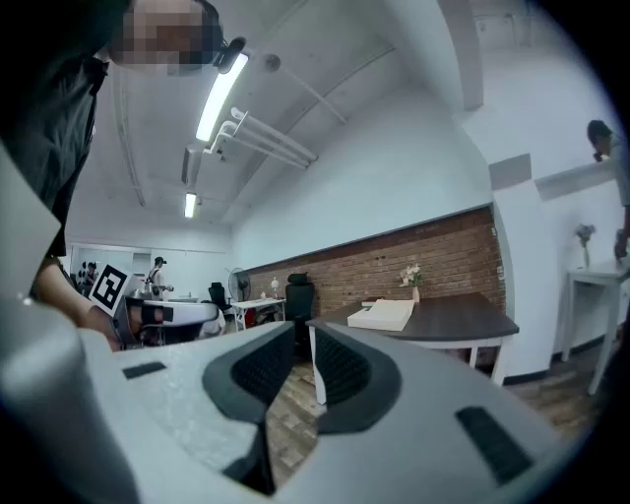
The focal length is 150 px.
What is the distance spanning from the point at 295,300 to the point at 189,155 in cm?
262.9

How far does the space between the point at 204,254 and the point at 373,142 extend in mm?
5084

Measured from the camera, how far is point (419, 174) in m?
1.078

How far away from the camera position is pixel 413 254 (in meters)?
1.230

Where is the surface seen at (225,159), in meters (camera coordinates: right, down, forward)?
(-1.189, -1.332, 1.818)

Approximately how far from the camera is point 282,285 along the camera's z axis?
2.749 metres

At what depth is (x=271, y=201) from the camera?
2987 millimetres

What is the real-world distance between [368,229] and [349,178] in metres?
0.689

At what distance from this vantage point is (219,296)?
4.113 metres

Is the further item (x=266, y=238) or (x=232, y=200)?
(x=232, y=200)

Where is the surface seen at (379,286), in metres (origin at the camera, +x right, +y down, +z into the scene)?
(0.770, 0.388, 1.457)

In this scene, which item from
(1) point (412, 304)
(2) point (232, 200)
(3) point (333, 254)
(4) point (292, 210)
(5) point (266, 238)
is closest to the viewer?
(1) point (412, 304)

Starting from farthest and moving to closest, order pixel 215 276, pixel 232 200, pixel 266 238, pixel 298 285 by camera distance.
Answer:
pixel 215 276, pixel 232 200, pixel 266 238, pixel 298 285

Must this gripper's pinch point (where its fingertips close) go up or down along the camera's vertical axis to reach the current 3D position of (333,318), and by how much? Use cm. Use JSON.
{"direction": "down", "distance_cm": 48.1}

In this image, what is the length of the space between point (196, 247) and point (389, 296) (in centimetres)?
511.6

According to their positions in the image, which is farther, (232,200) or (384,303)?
(232,200)

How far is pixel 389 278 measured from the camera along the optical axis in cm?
139.1

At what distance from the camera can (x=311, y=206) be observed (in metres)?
2.093

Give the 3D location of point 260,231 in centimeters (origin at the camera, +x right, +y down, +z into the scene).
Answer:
(-105.7, -42.4, 325.7)

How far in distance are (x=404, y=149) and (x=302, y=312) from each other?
227.4 centimetres

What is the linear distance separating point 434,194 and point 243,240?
4.204 meters

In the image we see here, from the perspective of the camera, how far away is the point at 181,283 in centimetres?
355.4

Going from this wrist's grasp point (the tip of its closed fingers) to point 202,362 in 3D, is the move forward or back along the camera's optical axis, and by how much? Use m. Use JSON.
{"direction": "back", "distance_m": 0.053}

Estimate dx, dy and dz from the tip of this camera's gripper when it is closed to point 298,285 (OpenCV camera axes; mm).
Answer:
(-115, 471, 2038)

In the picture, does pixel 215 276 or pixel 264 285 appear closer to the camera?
pixel 264 285

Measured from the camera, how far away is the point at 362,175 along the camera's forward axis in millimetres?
1518

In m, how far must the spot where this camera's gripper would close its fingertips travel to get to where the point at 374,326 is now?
0.843
